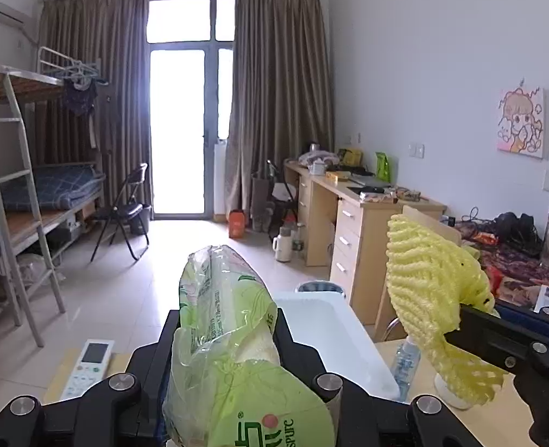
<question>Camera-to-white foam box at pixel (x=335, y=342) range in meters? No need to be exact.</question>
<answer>0.3 meters</answer>
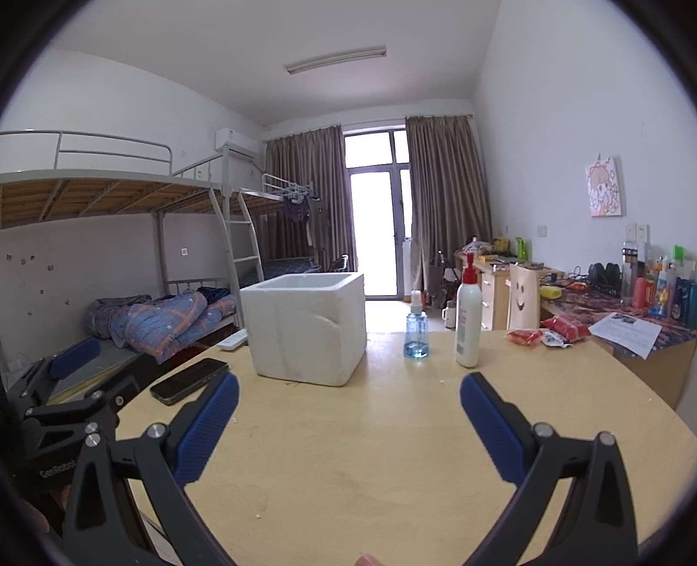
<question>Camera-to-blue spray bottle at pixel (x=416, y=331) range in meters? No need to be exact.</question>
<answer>0.5 meters</answer>
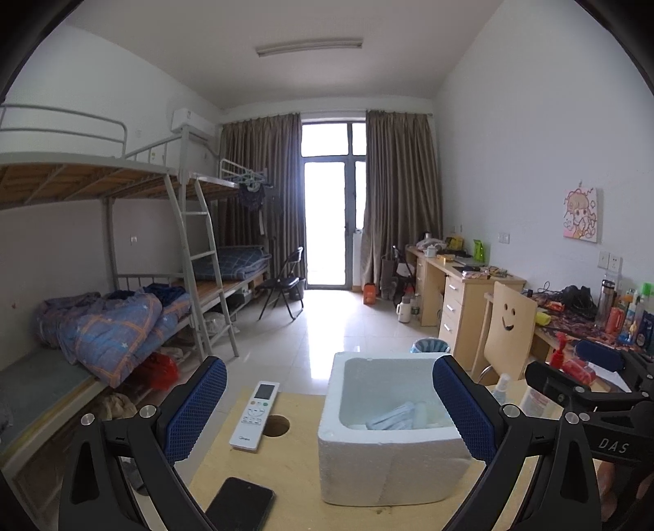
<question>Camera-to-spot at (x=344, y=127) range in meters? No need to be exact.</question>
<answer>3.3 meters</answer>
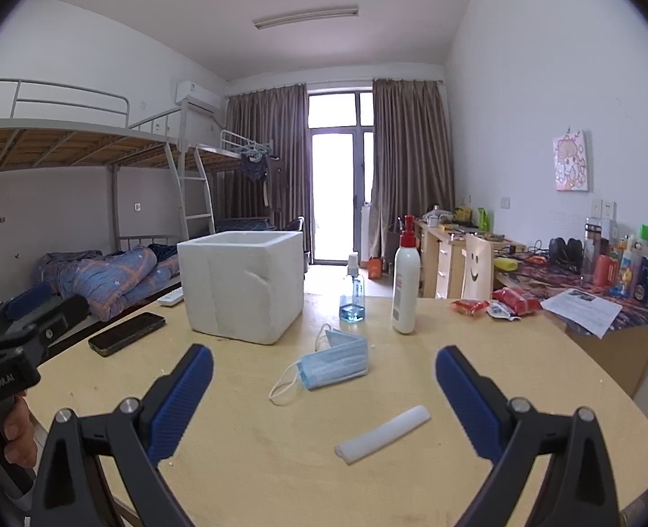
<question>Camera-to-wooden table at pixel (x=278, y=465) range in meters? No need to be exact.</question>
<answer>0.2 meters</answer>
